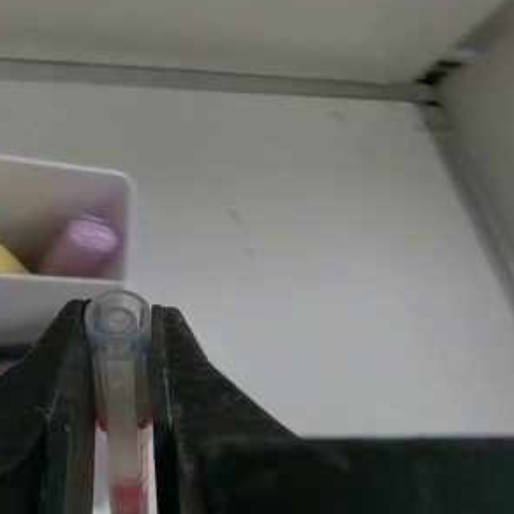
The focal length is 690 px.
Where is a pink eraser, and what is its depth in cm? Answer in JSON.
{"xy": [87, 243], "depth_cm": 32.4}
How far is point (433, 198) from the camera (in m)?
0.637
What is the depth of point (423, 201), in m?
0.628
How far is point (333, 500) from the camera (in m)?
0.032
